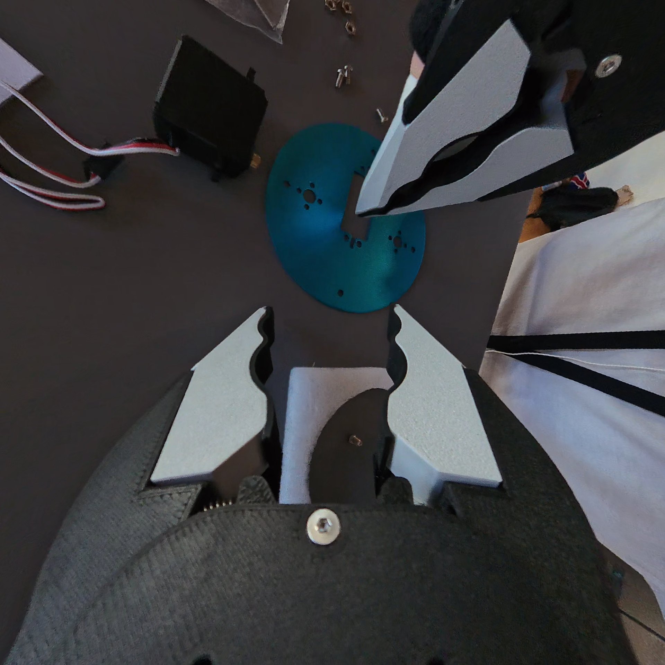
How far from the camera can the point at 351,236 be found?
0.182 m

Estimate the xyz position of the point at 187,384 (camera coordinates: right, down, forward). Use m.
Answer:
(-0.045, 0.016, 0.086)

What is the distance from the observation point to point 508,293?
327 mm

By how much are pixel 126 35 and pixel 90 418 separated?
0.174 metres

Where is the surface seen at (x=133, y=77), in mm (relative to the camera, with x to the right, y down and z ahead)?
(-92, -118, 129)

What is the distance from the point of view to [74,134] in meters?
0.120

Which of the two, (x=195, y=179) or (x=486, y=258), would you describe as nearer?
(x=195, y=179)

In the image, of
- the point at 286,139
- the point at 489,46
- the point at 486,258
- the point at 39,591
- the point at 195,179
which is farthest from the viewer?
the point at 486,258

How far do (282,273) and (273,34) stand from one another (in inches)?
5.28

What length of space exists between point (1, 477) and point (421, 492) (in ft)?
0.520

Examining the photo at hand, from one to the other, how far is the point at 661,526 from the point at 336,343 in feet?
0.953

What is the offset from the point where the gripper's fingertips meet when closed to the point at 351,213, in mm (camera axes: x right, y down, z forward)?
(13, -63, 29)

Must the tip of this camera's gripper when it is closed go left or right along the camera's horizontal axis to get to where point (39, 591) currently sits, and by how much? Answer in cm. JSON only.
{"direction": "left", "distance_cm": 4.8}

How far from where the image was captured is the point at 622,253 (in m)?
0.277

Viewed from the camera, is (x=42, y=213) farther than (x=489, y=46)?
Yes

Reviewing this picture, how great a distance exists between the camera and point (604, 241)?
28.8cm

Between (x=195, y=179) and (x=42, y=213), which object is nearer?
(x=42, y=213)

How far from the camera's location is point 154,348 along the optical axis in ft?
0.438

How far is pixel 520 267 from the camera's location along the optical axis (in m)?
0.333

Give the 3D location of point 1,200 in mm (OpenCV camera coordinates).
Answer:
(-130, -52, 110)

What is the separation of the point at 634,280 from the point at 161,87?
39.2 centimetres

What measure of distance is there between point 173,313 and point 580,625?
0.159 m

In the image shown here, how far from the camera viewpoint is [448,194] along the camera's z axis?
0.143 metres

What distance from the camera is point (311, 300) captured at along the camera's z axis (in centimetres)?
17.1

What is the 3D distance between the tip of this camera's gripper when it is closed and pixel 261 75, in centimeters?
13.5

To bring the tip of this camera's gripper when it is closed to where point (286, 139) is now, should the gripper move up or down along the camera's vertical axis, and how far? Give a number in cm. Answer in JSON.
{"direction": "up", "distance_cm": 9.8}

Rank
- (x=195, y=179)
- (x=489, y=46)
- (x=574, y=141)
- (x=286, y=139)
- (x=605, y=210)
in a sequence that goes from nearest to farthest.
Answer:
(x=489, y=46), (x=574, y=141), (x=195, y=179), (x=286, y=139), (x=605, y=210)
